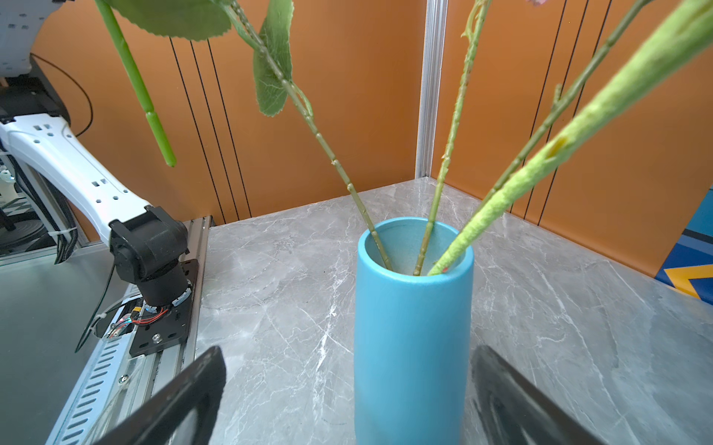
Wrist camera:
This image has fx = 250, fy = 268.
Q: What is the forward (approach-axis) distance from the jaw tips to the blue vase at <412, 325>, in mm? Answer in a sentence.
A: Along the tool axis, the blue vase at <412, 325> sits beyond the tool tip by 36 mm.
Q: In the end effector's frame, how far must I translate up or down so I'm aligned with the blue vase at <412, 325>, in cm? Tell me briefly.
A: Move the gripper 2.6 cm down.
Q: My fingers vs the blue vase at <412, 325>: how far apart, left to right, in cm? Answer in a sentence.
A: The off-center distance of the blue vase at <412, 325> from the gripper centerline is 3.7 cm to the right.
